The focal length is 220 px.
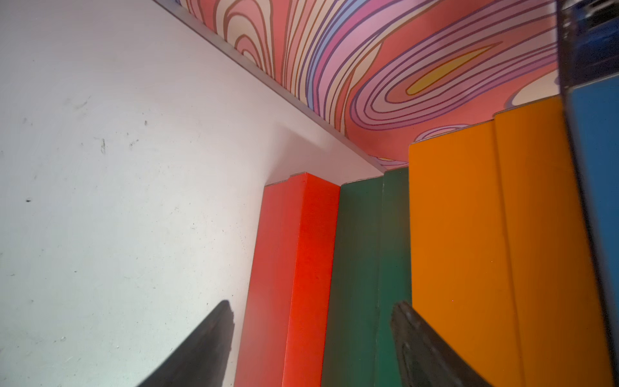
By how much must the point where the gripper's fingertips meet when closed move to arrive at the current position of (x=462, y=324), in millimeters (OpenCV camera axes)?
(127, 55, 86)

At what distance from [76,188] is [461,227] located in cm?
39.7

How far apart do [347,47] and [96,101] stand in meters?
0.364

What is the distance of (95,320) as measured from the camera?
233mm

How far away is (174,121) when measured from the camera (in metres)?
0.308

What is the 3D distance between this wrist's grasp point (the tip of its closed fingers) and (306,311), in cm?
20.4

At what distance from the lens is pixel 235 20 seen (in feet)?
1.175

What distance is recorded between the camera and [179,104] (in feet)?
1.029

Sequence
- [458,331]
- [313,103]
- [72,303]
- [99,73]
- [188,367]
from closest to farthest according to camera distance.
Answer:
1. [188,367]
2. [458,331]
3. [72,303]
4. [99,73]
5. [313,103]

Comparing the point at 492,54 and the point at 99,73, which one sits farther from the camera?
the point at 492,54

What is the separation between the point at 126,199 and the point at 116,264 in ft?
0.233

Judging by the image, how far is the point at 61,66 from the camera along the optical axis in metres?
0.239

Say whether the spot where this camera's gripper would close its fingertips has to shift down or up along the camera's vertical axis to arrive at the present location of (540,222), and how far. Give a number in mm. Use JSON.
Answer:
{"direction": "up", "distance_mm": 28}

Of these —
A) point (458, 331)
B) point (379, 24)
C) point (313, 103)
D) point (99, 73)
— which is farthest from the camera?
point (313, 103)

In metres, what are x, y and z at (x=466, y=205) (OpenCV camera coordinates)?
(0.143, 0.013, 0.199)

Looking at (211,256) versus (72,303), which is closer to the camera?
(72,303)

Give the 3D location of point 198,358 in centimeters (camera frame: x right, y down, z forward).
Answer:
(-3.5, 4.9, 6.8)

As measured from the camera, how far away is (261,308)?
12.07 inches

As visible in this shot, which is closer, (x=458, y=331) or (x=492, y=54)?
(x=458, y=331)

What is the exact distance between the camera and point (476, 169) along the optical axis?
0.199 metres

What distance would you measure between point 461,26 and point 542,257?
1.048 feet

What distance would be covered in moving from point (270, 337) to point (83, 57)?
0.386 meters

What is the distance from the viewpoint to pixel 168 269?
0.922ft

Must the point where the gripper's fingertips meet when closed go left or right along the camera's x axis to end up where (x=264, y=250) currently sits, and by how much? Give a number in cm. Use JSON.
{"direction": "left", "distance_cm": 7.1}

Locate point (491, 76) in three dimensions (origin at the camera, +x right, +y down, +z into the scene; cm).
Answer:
(31.9, -18.7, 37.9)

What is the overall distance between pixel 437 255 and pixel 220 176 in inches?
12.01

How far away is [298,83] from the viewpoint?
1.501 ft
